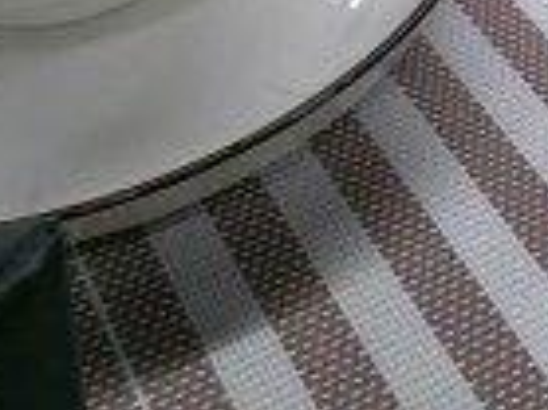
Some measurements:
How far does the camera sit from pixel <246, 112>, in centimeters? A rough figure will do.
17 centimeters

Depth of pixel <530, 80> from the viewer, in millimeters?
168 millimeters

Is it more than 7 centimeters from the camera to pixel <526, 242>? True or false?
true

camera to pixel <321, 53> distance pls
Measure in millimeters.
170 millimeters

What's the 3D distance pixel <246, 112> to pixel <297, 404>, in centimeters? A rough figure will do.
6 centimeters

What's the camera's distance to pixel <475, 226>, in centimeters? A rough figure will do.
15 centimeters

